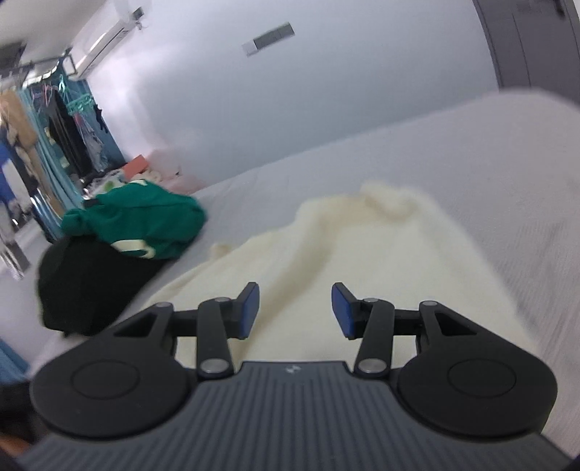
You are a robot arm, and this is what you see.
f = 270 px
How far from the camera would you say point [145, 51] is? -> 4.5 ft
What is the Euclidean distance between the green garment at [145, 221] and the clothes rack at [72, 126]? -> 4.5 ft
How far does point [145, 51] sit from point [293, 39]? -> 3.4 ft
Is the green garment at [145, 221] nearer to the point the photo was taken from than the clothes rack at [72, 126]? (Y/N) -> Y
For this photo, is point [207, 134] or point [292, 59] closer to the camera? -> point [292, 59]
